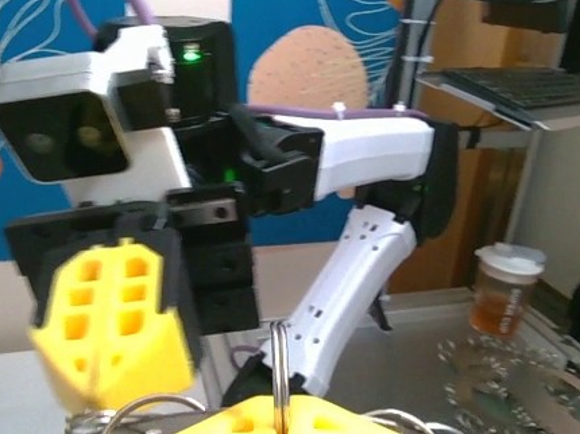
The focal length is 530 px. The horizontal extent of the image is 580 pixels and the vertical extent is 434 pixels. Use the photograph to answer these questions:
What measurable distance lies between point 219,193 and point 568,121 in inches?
22.29

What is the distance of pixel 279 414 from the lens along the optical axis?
82 mm

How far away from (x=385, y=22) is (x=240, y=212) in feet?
1.89

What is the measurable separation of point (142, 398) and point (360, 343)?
65.7 cm

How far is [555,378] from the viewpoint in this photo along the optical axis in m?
0.74

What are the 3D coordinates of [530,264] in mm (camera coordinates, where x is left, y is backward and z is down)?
(-357, -793, 72)

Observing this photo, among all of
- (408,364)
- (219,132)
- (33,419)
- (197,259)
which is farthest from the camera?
(408,364)

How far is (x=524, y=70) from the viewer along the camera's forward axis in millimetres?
799

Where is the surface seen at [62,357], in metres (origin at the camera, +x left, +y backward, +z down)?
(0.074, -0.169, 0.046)

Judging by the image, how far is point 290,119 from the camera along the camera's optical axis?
40.3 cm

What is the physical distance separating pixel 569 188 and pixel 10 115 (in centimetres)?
269.1

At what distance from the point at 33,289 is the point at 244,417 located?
175 millimetres

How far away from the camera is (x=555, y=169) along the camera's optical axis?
255.4 cm

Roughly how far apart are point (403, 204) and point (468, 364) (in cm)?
35.5

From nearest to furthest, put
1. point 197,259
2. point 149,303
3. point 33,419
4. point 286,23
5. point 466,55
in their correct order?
point 149,303
point 197,259
point 33,419
point 286,23
point 466,55

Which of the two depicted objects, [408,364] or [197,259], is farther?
[408,364]

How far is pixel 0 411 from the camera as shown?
60.8cm

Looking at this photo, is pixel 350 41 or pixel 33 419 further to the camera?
pixel 350 41

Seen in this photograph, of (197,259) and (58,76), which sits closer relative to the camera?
(58,76)

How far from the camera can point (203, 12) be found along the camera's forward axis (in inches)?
25.44

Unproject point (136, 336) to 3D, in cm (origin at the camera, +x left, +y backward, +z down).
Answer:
(5.0, -17.2, 3.9)

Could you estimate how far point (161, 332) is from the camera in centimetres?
17.3

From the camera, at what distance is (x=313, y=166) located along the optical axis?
13.83 inches
